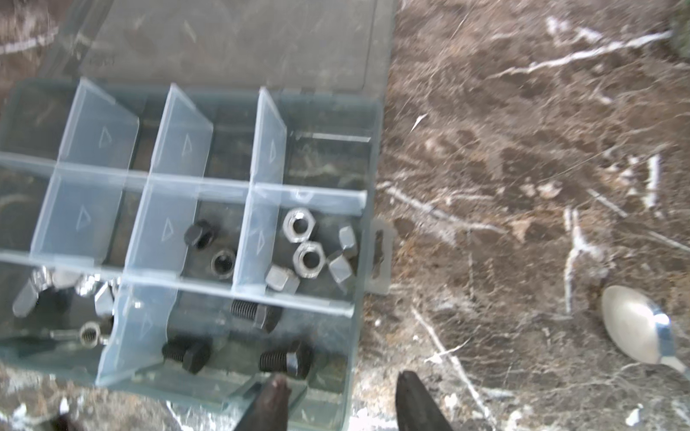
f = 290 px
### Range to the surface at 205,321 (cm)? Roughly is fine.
23 cm

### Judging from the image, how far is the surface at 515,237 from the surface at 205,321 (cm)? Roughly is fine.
24 cm

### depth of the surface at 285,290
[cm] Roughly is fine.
20 cm

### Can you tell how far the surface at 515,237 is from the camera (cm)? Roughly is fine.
22 cm

